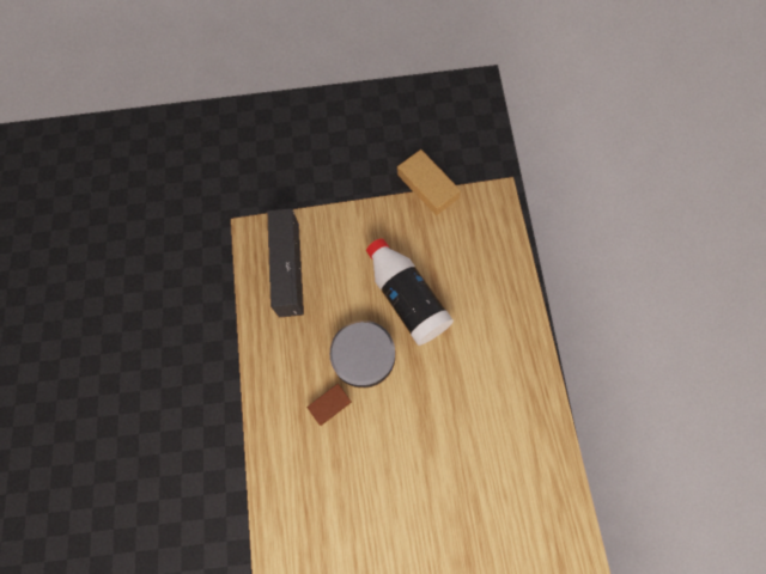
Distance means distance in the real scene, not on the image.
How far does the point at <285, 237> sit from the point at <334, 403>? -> 23.0 cm
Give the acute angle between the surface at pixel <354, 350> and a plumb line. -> 90°
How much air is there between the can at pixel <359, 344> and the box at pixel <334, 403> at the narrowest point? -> 0.7 cm
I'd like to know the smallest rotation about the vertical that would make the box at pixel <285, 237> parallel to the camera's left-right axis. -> 84°
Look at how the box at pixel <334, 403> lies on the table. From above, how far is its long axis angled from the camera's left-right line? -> 37°
